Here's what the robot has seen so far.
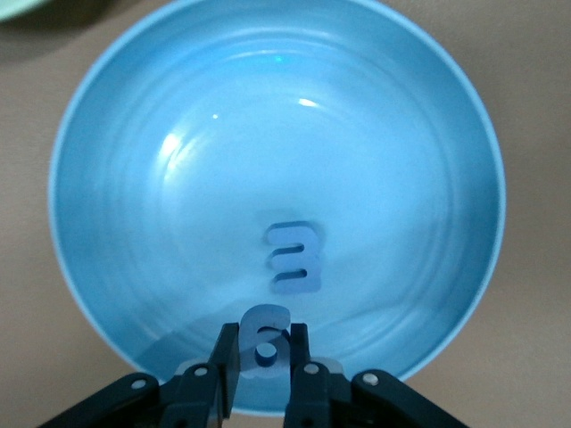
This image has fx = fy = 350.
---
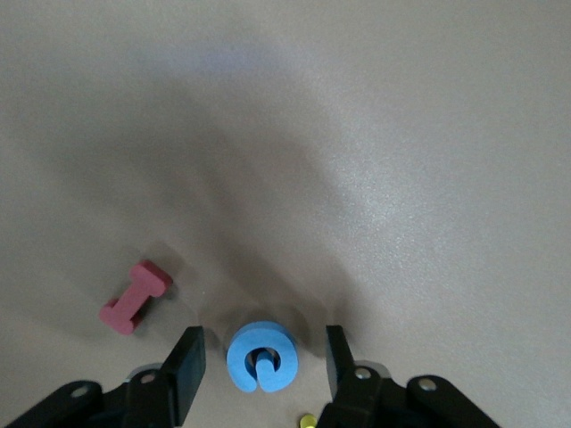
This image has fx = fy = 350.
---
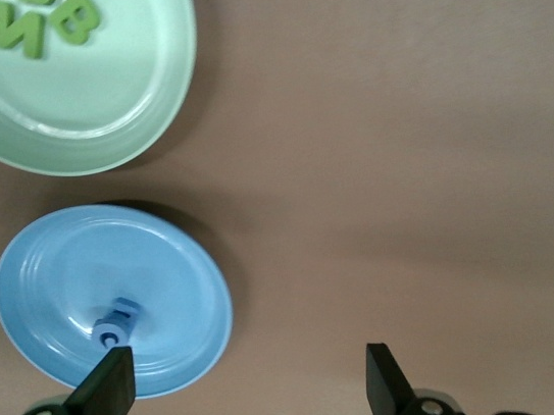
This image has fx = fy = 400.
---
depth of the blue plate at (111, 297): 34.5 cm
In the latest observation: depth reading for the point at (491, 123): 30.3 cm
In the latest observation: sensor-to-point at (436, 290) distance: 35.8 cm
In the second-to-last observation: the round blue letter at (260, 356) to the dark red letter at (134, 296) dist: 6.0 cm
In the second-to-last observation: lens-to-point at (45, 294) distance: 15.0 cm
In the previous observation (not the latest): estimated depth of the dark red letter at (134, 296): 14.3 cm
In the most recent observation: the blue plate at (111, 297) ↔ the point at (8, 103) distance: 17.4 cm
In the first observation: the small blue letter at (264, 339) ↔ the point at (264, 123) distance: 9.4 cm
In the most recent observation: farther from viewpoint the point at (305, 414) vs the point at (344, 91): the point at (305, 414)
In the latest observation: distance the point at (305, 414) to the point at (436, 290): 18.9 cm
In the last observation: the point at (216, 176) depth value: 31.4 cm
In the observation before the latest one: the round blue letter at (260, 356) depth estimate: 15.1 cm
